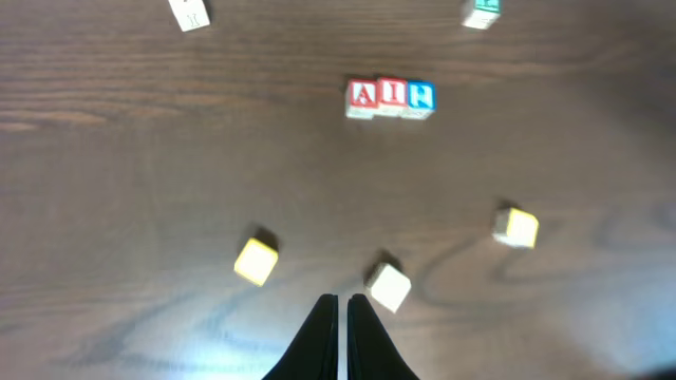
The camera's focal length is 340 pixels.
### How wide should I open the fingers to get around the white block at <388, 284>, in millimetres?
37 mm wide.

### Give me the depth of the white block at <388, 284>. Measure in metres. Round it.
It's about 0.33 m away.

